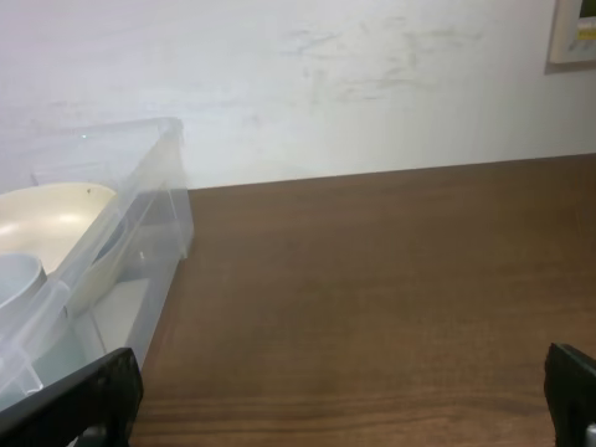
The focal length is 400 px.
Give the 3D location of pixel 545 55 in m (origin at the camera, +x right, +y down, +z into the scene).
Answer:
(0.332, -0.226, 0.508)

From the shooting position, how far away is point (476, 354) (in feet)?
0.964

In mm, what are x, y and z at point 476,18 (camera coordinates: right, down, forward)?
(228, -263, 493)

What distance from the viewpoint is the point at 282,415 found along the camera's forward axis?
0.277 meters

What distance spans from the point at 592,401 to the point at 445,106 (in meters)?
0.545

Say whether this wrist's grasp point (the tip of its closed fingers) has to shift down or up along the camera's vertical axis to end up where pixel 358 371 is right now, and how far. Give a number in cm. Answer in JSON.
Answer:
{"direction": "down", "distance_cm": 7.6}

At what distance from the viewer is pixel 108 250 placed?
0.264 meters

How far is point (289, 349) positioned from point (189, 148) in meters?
0.383

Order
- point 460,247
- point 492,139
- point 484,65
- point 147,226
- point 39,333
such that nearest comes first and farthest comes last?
point 39,333, point 147,226, point 460,247, point 484,65, point 492,139

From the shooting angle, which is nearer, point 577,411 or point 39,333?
point 577,411

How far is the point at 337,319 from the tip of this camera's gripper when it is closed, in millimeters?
260

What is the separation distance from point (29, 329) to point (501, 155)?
600mm

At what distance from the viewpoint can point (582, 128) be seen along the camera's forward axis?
0.553 metres

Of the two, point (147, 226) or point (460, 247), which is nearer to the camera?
point (147, 226)

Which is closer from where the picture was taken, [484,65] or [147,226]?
[147,226]

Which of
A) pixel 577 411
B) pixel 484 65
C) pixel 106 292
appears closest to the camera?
pixel 577 411

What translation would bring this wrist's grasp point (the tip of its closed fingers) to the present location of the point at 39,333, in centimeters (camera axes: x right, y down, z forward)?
(-12.2, 1.4, 9.2)

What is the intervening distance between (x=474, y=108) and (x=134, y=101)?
0.478 meters

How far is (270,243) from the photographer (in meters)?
0.470

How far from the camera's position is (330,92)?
55.4 cm

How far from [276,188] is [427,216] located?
0.759 ft

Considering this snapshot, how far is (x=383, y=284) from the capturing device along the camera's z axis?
38.0cm

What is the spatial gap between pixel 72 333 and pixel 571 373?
0.762 ft

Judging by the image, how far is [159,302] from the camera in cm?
38.8

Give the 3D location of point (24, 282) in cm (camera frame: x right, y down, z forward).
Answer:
(-16.0, 3.5, 25.0)

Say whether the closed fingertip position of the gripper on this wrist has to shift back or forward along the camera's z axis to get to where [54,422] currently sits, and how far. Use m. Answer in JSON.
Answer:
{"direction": "back", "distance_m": 0.021}

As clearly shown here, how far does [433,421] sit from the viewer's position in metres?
0.254
